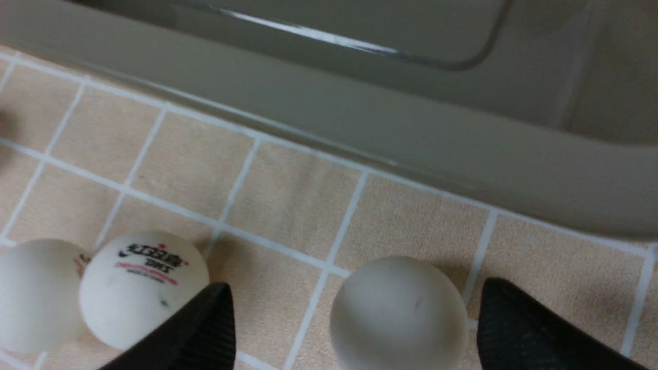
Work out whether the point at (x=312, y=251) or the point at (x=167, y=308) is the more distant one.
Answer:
the point at (x=312, y=251)
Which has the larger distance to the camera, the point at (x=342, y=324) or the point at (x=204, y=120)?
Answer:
the point at (x=204, y=120)
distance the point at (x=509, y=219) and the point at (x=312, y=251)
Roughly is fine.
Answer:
7 centimeters
